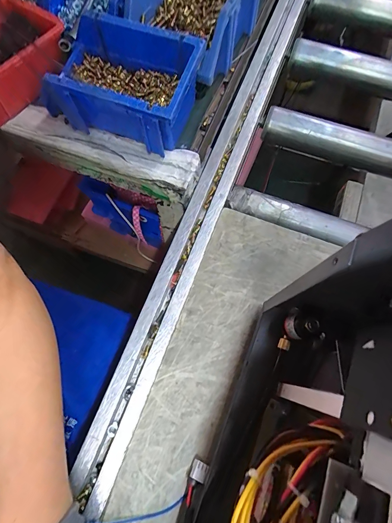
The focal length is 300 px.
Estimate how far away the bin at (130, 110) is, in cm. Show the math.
Edges: (43, 79), (186, 123)
Actual size: about 16.9 cm
Size in the image = sqrt((186 - 43)^2 + (123 - 79)^2) = 150 px
Depth = focal length * actual size / size in the image = 300 * 16.9 / 150 = 33.8 cm
